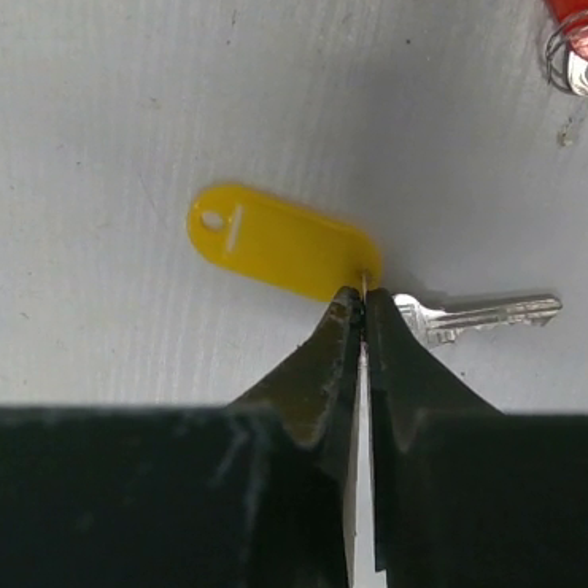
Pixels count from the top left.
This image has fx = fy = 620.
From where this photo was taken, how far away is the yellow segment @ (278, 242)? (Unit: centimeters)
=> 15.2 centimeters
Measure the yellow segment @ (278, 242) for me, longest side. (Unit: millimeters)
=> 50 millimeters
